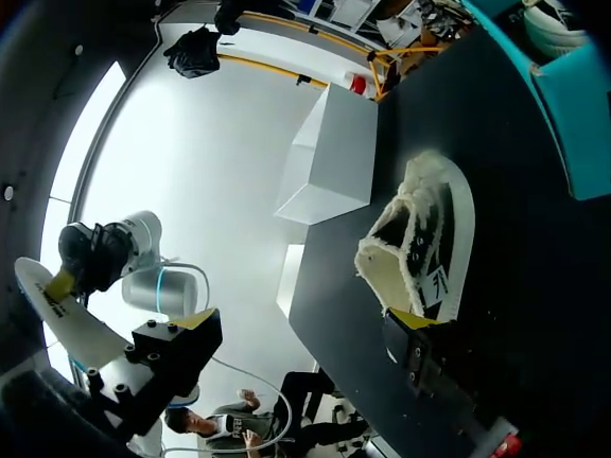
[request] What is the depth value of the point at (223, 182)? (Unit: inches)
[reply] Maybe 61.8 in.
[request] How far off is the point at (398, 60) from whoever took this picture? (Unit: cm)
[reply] Close to 155.9 cm.
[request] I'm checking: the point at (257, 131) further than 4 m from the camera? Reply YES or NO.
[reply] NO
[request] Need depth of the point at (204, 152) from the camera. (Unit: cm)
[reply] That's 153.1 cm.
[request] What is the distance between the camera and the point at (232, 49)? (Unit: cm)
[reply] Depth: 163.6 cm.
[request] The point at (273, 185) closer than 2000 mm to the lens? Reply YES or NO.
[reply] YES
